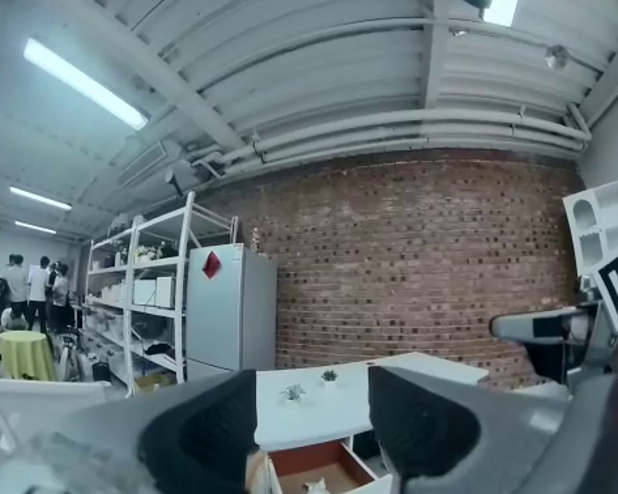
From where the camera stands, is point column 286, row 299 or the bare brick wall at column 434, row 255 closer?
The bare brick wall at column 434, row 255.

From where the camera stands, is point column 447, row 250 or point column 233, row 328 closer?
Point column 233, row 328.

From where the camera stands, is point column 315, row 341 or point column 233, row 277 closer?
Point column 233, row 277.

